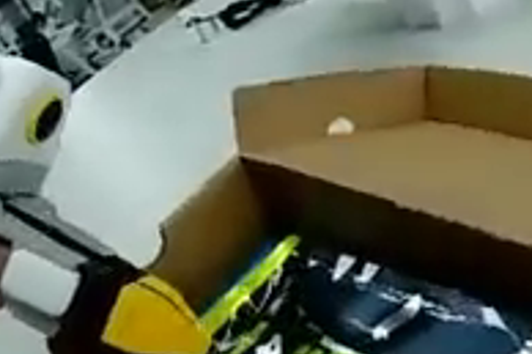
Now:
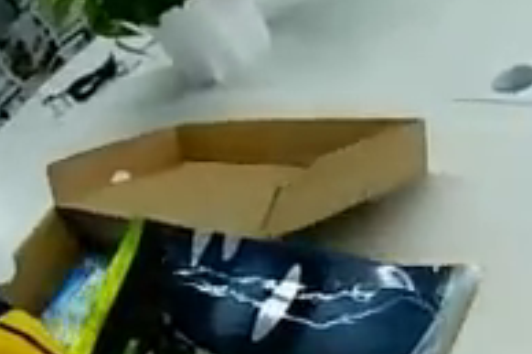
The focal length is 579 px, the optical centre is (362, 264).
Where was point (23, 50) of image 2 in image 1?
out of view
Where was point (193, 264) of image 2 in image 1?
moved
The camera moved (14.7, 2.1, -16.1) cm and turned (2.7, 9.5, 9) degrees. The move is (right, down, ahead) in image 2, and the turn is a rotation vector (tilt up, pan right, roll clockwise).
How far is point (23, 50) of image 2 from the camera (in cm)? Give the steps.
Same point in image 1: out of view, so can't triangulate
Depth ~ 470.2 cm
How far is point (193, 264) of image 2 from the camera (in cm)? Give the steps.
Same point in image 1: it moved, so can't triangulate
Depth ~ 19.4 cm
